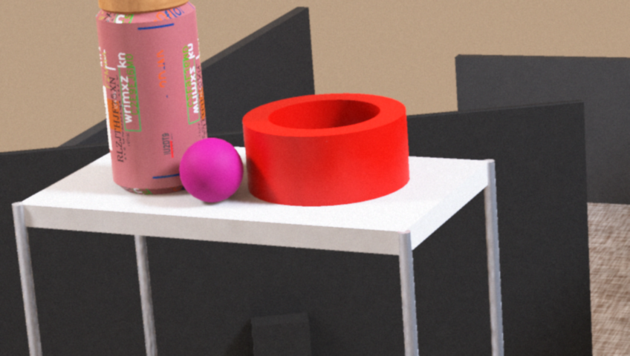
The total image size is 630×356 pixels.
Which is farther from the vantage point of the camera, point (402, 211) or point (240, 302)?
point (240, 302)

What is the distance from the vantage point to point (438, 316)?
6.513 ft

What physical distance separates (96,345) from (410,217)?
2.452ft

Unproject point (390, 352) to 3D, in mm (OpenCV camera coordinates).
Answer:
(74, 173, 1992)

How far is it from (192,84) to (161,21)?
2.02 inches

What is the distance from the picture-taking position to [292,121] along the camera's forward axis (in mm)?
1390

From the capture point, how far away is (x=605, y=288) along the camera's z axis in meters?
2.790

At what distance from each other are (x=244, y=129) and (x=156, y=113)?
0.060 m

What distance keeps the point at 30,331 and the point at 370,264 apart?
62.1cm

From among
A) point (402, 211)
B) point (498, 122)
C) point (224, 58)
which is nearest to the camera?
point (402, 211)

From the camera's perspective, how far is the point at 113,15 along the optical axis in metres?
1.341

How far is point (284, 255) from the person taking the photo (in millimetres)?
1954

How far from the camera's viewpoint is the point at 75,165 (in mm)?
1912

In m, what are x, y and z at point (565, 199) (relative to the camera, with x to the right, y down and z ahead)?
(0.244, 0.021, 1.962)

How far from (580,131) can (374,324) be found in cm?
27.6

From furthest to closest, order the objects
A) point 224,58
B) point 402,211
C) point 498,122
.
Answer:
point 224,58 > point 498,122 > point 402,211

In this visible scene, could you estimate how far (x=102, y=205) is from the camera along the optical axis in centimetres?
135.5

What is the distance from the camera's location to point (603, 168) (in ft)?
10.298

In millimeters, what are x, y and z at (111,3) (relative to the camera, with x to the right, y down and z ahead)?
(-135, -116, 1338)

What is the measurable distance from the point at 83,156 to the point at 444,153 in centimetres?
34.5

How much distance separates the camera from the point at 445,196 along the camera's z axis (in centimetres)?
132.1
